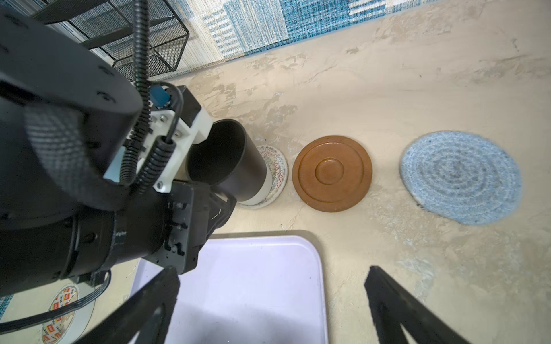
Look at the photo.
What's the camera depth reading for the blue-grey woolly coaster at pixel (460, 173)? Tell me briefly. -> About 226 mm.
Let me know whether the brown wooden coaster at pixel (331, 167) exceeds 200 mm in width. Yes or no? -> no
What's the camera's distance to the brown wooden coaster at pixel (331, 167)? Answer in a sentence. -> The brown wooden coaster at pixel (331, 167) sits about 282 mm away.
